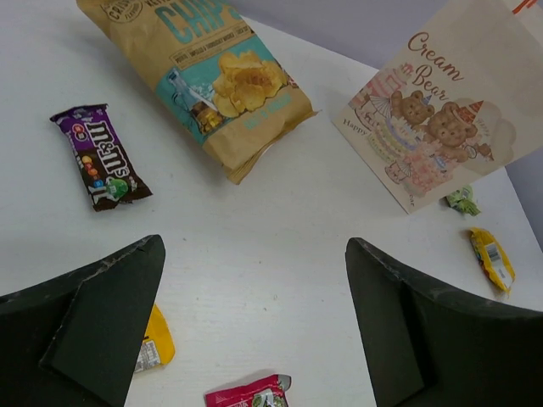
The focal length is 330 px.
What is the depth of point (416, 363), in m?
0.080
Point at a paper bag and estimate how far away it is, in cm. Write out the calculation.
Location: (451, 110)
Edge pixels: (412, 36), (514, 160)
Size in the image = sqrt((514 - 412)**2 + (160 - 36)**2) = 161 px
Actual size ~ 20.8 cm
Distance from the camera = focal length * actual size / size in the image = 330 * 20.8 / 161 = 42.6 cm
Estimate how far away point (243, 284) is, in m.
0.386
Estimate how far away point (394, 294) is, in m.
0.093
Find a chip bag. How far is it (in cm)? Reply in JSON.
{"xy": [193, 50], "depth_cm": 39.2}
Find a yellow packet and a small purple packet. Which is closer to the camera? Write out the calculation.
Yellow packet: at (493, 258), depth ~ 57.8 cm
Small purple packet: at (112, 181), depth ~ 34.9 cm
Comparison: 34.9 < 57.8
Answer: small purple packet
